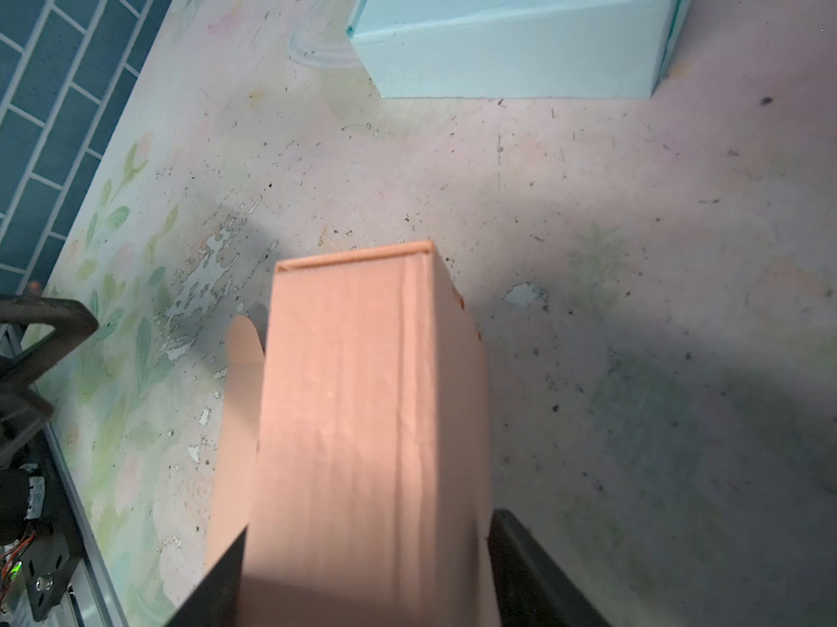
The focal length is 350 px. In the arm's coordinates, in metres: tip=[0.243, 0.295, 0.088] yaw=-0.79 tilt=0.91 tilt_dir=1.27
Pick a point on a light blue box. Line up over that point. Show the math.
Light blue box: at (435, 48)
Where the gripper would land: (372, 530)
Gap right in the image: about 0.015 m
Gap up in the image: about 0.199 m
Image right, in the arm's axes = (cos(yaw), sin(yaw)) = (cos(-0.79), sin(-0.79)) = (0.704, -0.710)
Image up, in the arm's axes = (-sin(yaw), cos(yaw)) = (0.710, 0.704)
Move = gap right * image right + gap up * image up = 0.015 * (0.704, -0.710) + 0.199 * (0.710, 0.704) = (0.152, 0.129) m
Target = tip + move = (0.243, 0.295) + (0.152, 0.129) = (0.395, 0.424) m
Length of the move = sqrt(0.152^2 + 0.129^2) = 0.199 m
Lined up before moving (within 0.02 m)? 0.199 >= 0.02, so no
